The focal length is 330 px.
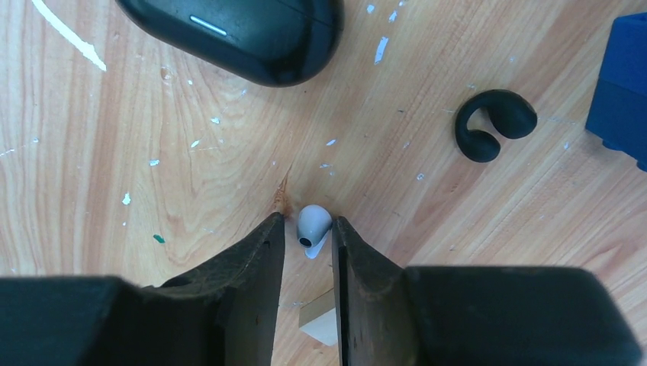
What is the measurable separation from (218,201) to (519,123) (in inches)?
4.79

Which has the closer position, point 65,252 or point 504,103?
point 504,103

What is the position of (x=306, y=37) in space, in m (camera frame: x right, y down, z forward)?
(-0.004, -0.039, 0.088)

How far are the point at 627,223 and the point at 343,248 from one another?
0.140 metres

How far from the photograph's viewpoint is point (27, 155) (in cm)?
13.7

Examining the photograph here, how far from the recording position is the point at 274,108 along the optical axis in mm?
122

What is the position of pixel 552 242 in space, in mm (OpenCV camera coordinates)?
(110, 29, 154)

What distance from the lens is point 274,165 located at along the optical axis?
0.445 feet

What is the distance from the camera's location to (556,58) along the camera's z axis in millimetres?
110

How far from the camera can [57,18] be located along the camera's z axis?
10.8 cm

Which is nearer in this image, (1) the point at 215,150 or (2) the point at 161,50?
(2) the point at 161,50

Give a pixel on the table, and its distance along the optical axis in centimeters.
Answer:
[115, 160], 13.7 centimeters

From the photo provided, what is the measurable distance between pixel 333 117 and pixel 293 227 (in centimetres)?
5.7

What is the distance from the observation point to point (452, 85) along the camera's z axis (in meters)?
0.116

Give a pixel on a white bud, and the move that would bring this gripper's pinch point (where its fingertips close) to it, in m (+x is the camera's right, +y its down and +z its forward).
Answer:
(314, 224), offset (0.004, 0.001, -0.007)

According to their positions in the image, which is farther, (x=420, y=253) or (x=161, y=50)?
(x=420, y=253)

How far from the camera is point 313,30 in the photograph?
3.46 inches

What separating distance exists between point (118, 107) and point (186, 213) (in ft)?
0.174

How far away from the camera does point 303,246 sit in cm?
14.8
